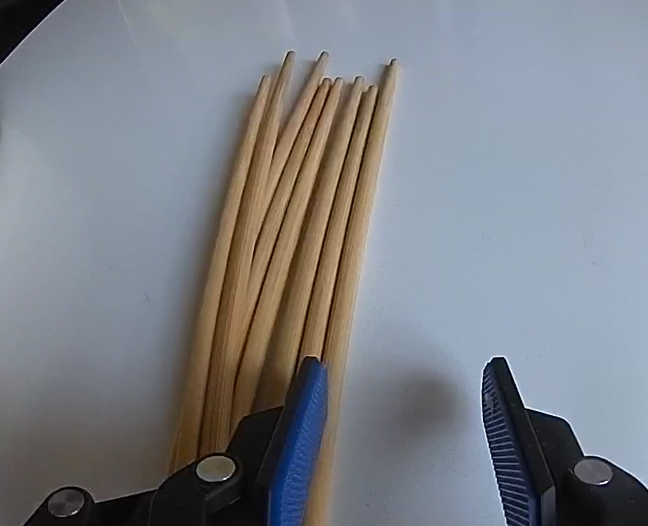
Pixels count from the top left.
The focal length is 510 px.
how far away is the spot at column 64, row 235 from the camera in this shot
Reply in plain English.
Relative to the camera, the spot at column 64, row 235 sits at a depth of 20.1 cm.
Which one's nearer, the spot at column 190, row 482 or the spot at column 572, row 235? Reply in plain English.
Of the spot at column 190, row 482 and the spot at column 572, row 235, the camera is closer to the spot at column 190, row 482.
From the camera, how far is the spot at column 342, row 231? Reply in plain English.
The z-distance from the camera to the spot at column 342, row 231 is 16.6 cm.
Can you tell how far the spot at column 176, row 14 is from the camera? Reply in plain English.
The image puts the spot at column 176, row 14 at a depth of 30.5 cm.
How far is the spot at column 572, row 235 from the spot at column 64, row 235? Reply in plain English.
The direct distance between the spot at column 572, row 235 and the spot at column 64, row 235 works out to 20.3 cm.
The spot at column 400, row 253 — depth? Reply in plain English.
The camera sees the spot at column 400, row 253 at a depth of 16.3 cm.
